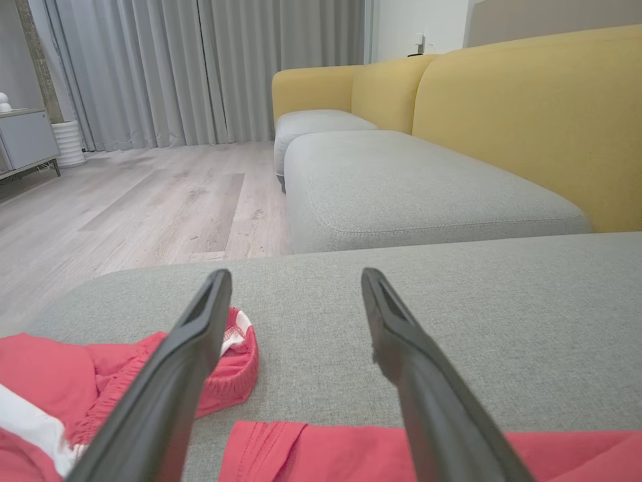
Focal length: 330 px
Q: Which is the far one, the point at (255,276) or the point at (427,59)?
A: The point at (427,59).
Q: Which is the far one, the point at (11,178) or the point at (373,131)?
A: The point at (11,178).
Q: Which is the far one, the point at (546,86) or the point at (99,20)?
A: The point at (99,20).
